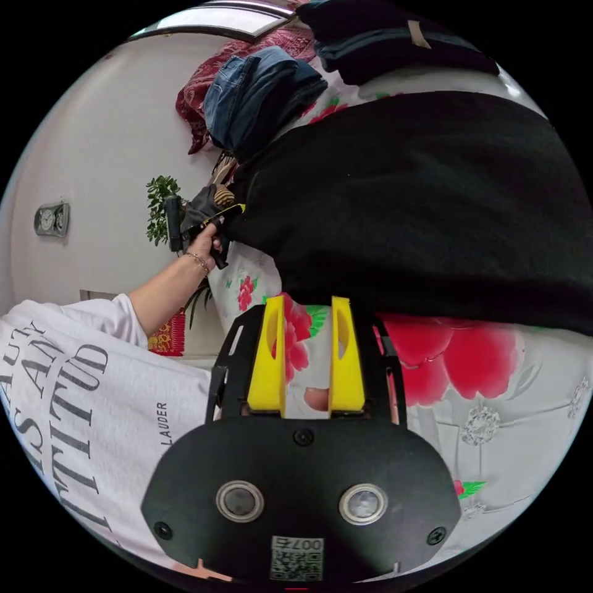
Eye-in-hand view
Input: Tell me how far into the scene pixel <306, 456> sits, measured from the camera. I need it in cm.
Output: 3.9 cm, roughly.
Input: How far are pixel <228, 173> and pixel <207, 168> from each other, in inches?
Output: approx 19.8 in
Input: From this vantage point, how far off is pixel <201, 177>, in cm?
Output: It's 112.6 cm away.
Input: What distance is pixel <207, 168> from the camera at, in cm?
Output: Maybe 110.6 cm.
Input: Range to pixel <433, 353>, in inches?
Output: 4.5 in from the camera.
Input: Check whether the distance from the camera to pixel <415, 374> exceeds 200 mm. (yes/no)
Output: No
